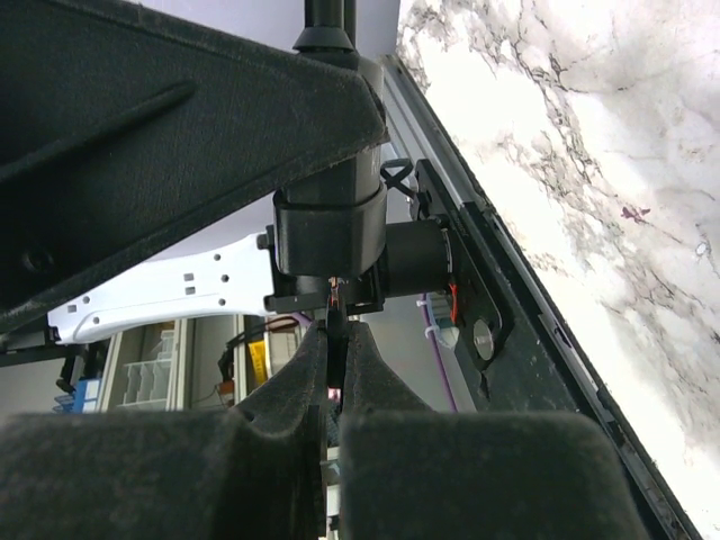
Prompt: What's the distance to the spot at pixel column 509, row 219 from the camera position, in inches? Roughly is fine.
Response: Somewhere near 11 inches.

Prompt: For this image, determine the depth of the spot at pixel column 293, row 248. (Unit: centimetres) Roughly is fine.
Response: I'd estimate 10 centimetres.

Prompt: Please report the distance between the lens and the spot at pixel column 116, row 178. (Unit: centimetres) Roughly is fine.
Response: That's 8 centimetres.

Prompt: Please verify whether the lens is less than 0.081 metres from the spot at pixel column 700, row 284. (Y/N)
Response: N

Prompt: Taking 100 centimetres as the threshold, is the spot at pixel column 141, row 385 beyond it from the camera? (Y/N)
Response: Y

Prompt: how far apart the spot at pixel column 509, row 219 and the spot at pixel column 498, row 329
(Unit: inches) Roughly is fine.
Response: Close to 3 inches.

